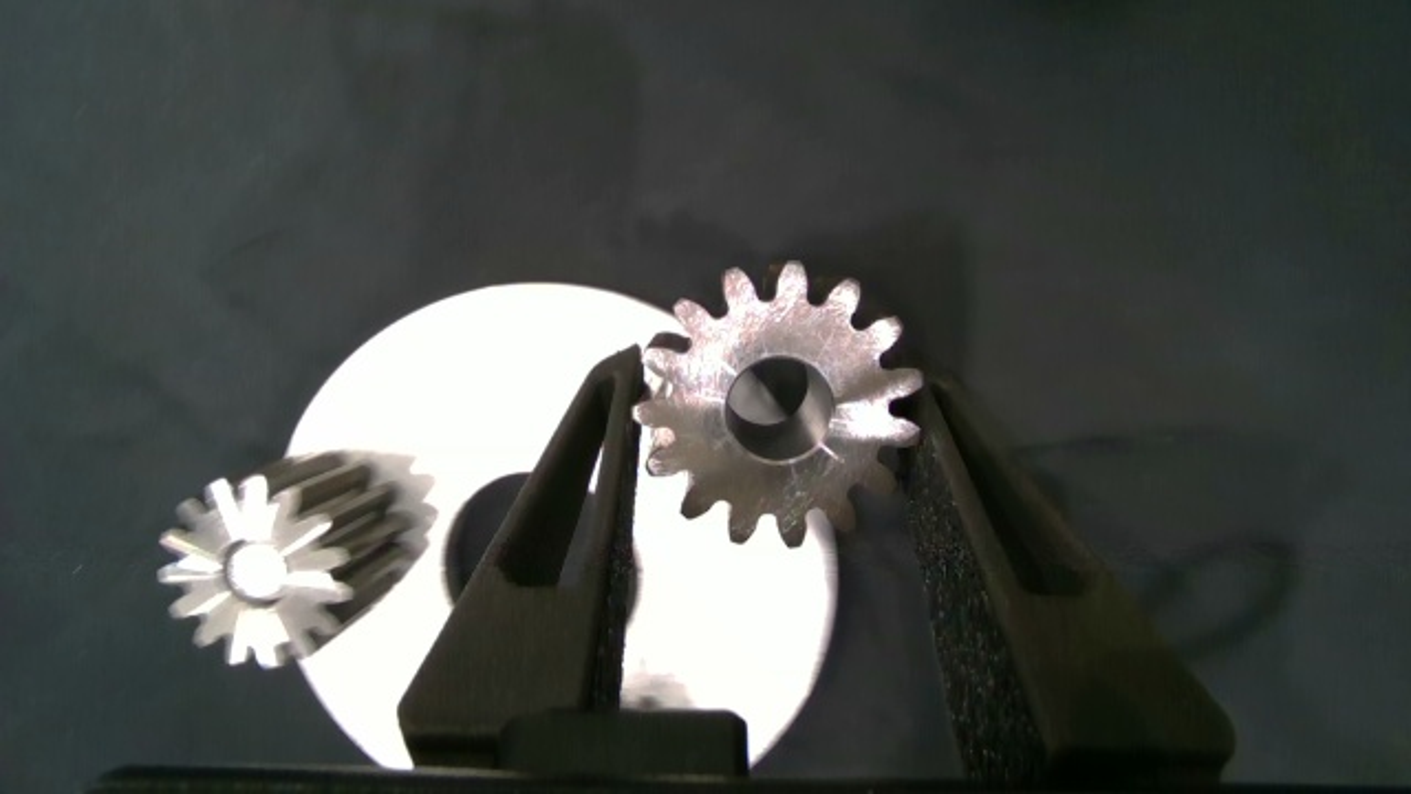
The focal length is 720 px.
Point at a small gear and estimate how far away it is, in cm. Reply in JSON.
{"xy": [761, 464], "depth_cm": 10.3}
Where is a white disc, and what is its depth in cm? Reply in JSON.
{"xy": [448, 395], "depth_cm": 17.0}
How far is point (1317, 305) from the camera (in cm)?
15.7
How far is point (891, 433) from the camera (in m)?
0.10
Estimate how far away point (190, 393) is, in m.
0.18
